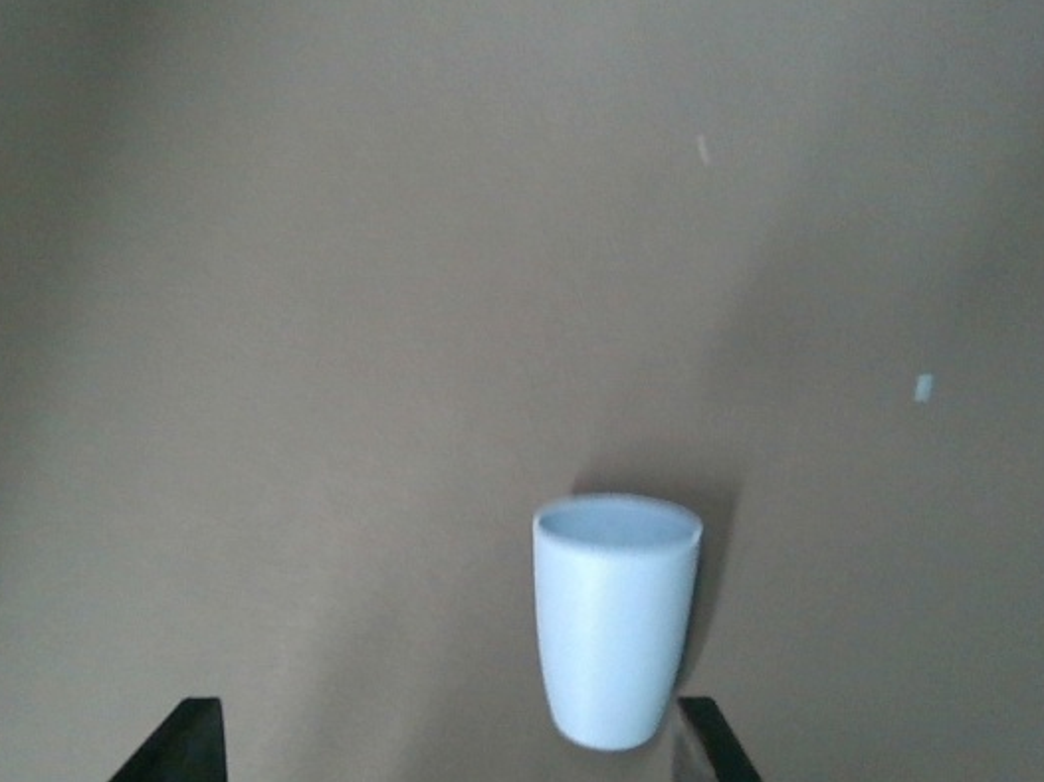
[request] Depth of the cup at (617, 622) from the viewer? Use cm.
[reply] 35.4 centimeters
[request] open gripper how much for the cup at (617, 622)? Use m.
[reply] 0.074 meters
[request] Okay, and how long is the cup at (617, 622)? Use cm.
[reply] 13.2 centimeters
